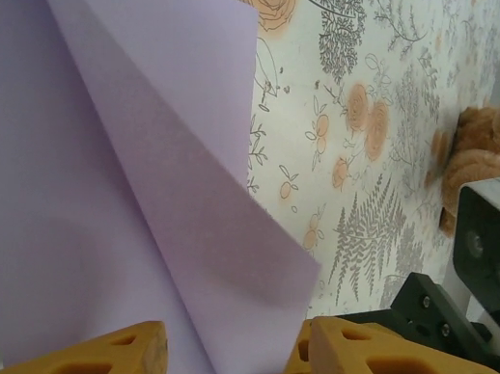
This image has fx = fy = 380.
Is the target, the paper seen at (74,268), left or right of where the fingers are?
Left
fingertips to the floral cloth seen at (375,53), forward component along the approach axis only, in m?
0.173 m
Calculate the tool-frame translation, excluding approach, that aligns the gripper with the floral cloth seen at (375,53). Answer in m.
0.083 m right, then 0.052 m up
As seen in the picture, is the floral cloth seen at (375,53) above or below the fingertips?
Above
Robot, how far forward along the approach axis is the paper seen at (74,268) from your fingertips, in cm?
1.1 cm
